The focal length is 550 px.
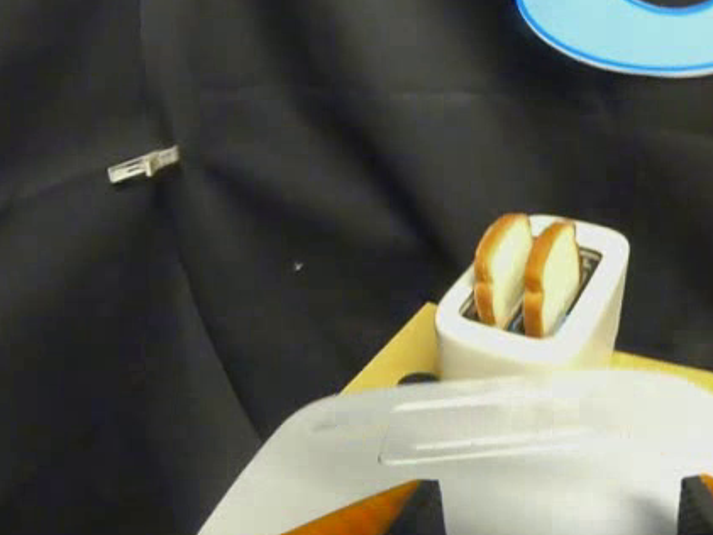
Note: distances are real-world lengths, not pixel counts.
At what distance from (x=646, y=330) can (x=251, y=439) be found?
0.772 m

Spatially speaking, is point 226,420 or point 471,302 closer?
point 471,302

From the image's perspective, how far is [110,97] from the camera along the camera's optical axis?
0.691 meters

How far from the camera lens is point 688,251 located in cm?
49.8

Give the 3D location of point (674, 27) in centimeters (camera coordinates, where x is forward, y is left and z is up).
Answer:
(40.2, -28.3, 26.7)

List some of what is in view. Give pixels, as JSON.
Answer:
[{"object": "rice cooker", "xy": [552, 520]}]

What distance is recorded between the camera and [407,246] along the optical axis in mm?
725

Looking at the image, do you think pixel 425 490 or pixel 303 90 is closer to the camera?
pixel 425 490

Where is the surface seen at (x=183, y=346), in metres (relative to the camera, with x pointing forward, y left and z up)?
(0.886, 0.303, -0.146)

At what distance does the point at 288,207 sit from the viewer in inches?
30.22

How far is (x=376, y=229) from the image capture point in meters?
0.731

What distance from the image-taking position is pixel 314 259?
0.806 metres

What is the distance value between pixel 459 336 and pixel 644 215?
0.939 ft

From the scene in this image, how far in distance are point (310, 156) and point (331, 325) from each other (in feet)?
1.004

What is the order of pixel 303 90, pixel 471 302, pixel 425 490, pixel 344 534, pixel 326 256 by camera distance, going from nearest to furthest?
pixel 344 534 < pixel 425 490 < pixel 471 302 < pixel 303 90 < pixel 326 256

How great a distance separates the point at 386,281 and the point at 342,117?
0.877ft

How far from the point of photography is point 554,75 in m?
0.500

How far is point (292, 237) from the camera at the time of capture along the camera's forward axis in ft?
2.624
